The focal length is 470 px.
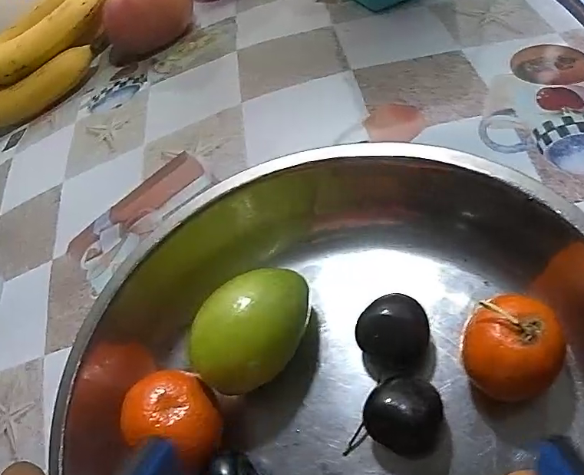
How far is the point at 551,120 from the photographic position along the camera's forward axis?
209 mm

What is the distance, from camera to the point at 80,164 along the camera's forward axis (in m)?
0.303

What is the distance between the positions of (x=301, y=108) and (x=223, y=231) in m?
0.095

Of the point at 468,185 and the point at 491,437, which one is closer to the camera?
the point at 491,437

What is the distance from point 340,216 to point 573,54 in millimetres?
182

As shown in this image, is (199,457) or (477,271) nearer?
(199,457)

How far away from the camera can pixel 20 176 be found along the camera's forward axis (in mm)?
326

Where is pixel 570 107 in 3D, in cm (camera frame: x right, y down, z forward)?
(14.2, -7.4, 21.0)

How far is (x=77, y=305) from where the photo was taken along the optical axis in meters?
0.240

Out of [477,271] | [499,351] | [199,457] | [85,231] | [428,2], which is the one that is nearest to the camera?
[499,351]

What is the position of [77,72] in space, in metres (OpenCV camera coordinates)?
(-0.183, -0.144, 0.355)

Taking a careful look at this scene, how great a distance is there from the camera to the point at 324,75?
27.1 centimetres

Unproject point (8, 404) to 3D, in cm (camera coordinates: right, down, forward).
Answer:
(-16.6, 8.6, 22.3)

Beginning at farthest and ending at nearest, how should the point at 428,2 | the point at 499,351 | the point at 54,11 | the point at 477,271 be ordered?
1. the point at 54,11
2. the point at 428,2
3. the point at 477,271
4. the point at 499,351

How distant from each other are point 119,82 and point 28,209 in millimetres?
121

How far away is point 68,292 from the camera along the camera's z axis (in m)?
0.246

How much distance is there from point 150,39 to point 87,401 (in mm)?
277

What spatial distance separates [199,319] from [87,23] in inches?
12.59

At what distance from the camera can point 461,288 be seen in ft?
0.587

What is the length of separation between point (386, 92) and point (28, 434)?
268 millimetres

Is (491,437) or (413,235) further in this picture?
(413,235)

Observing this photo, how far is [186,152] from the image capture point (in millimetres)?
271

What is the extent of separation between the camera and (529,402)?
148 millimetres
